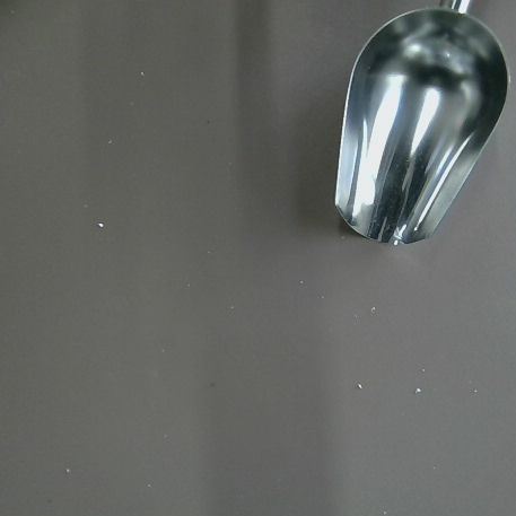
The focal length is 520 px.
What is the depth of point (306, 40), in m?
0.381
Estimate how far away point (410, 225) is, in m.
0.346
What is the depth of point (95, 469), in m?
0.392
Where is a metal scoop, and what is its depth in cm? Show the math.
Location: (428, 85)
Endpoints: (350, 84), (481, 149)
Span in the image = sqrt((481 - 350)^2 + (149 - 84)^2) = 146 px
Physical span ≈ 9.3 cm
Distance = focal length * physical span / span in the image = 520 * 9.3 / 146 = 33.1 cm
